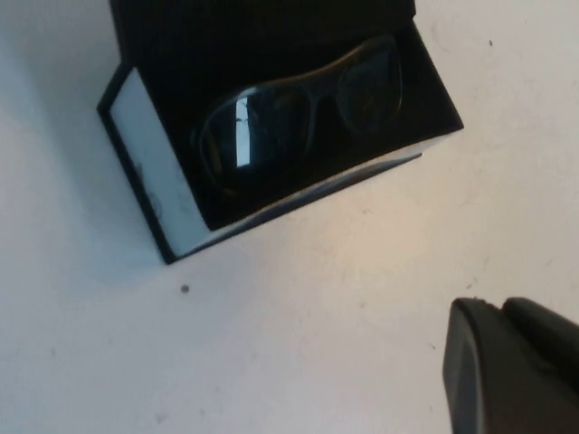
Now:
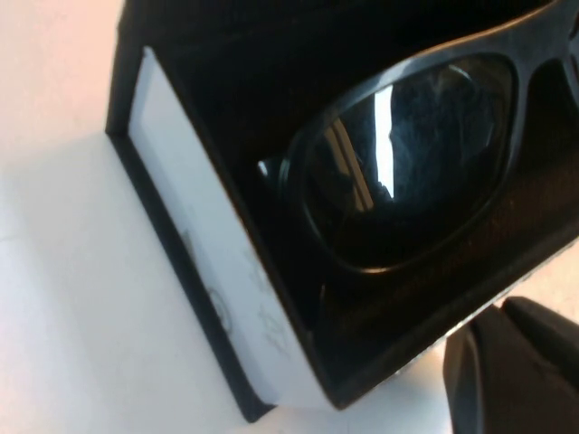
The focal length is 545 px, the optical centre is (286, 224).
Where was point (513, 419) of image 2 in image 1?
on the gripper
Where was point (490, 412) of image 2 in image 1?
on the gripper
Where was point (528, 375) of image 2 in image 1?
on the gripper
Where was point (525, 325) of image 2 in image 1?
on the gripper
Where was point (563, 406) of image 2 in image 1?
on the gripper
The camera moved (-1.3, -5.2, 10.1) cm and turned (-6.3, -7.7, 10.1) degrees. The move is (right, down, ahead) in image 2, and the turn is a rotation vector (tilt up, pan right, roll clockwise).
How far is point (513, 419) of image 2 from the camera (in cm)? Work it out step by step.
In image 1: it moves with the camera, so can't triangulate
Estimated depth: about 6.3 cm
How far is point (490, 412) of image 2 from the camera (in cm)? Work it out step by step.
In image 1: it moves with the camera, so can't triangulate
Estimated depth: about 6.5 cm
